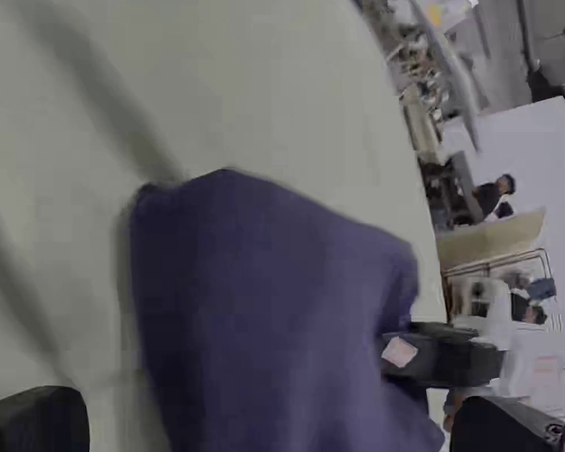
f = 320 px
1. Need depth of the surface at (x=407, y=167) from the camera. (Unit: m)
0.703 m
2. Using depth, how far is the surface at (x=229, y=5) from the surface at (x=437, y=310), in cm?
64.7 cm
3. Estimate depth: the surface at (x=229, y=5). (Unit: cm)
21.9 cm
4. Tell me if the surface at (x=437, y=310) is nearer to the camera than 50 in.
yes
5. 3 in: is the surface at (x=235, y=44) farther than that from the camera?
yes
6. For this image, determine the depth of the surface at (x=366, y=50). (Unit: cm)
75.3 cm
